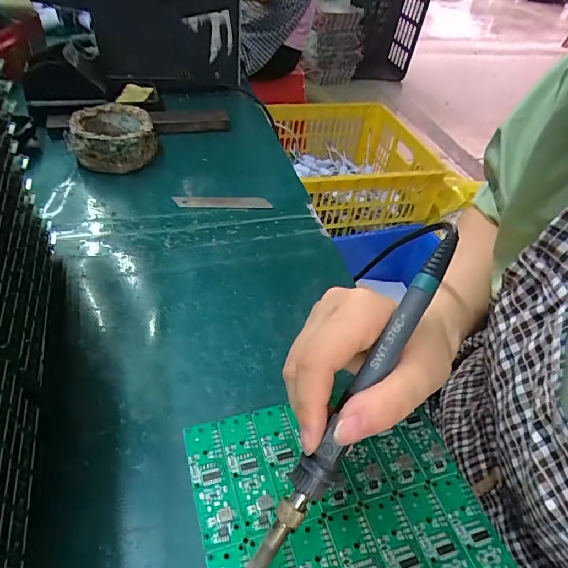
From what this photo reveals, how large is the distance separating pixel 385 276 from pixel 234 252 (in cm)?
100.5

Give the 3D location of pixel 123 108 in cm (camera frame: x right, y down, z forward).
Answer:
(-17.7, -19.3, 47.0)

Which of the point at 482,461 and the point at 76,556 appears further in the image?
the point at 482,461

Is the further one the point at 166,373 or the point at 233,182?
the point at 233,182

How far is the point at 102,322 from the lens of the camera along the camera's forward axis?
0.31 meters

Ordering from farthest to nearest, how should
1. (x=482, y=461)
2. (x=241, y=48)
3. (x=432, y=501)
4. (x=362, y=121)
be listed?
(x=362, y=121) → (x=241, y=48) → (x=482, y=461) → (x=432, y=501)

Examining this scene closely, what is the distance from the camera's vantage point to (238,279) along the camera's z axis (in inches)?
14.23

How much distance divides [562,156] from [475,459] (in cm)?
22.5

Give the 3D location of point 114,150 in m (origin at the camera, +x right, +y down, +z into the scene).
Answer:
(-0.171, -0.135, 0.429)

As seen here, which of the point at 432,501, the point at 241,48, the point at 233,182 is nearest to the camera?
the point at 432,501

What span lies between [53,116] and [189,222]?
0.23m

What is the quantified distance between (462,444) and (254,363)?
186mm

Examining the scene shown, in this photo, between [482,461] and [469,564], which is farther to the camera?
[482,461]

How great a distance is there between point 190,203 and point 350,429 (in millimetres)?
309

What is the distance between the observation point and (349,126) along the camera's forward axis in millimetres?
1535

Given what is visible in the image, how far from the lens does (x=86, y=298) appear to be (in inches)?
12.91

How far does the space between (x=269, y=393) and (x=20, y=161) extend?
0.24 meters

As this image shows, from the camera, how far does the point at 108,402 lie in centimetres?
27.0

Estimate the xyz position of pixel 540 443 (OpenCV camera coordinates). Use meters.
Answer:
(0.117, 0.073, 0.195)

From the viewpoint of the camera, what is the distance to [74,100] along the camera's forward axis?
48.5cm

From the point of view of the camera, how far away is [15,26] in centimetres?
55.2

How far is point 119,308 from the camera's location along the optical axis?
325 mm

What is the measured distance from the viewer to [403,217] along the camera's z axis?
4.176 ft
